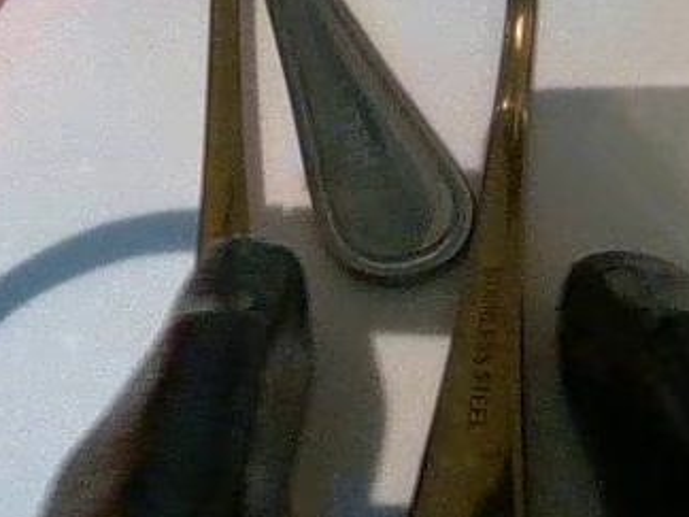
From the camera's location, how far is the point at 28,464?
0.336ft

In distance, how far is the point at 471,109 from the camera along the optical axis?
0.386 ft

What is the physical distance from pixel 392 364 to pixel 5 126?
2.68 inches

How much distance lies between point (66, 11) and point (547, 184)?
0.260 ft

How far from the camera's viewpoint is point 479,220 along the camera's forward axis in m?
0.107

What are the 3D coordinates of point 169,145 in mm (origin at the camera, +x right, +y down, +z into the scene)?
(-24, -16, 120)

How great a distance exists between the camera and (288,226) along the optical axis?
0.113 metres

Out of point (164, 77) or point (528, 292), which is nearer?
point (528, 292)

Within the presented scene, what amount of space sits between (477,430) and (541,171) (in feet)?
0.117

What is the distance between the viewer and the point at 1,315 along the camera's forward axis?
112mm

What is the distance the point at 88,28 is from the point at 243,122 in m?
0.032

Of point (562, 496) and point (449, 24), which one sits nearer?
point (562, 496)

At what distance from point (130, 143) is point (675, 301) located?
75 mm

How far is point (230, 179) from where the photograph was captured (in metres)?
0.115

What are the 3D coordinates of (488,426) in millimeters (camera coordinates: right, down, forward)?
(16, 19, 97)

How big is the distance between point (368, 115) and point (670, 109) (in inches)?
1.59

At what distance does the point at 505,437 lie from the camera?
0.097m

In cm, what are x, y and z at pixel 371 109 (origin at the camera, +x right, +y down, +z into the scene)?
(0.4, -2.0, 11.6)

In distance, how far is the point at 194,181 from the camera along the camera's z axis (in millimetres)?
117

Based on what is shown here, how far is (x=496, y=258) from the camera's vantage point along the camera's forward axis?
103mm
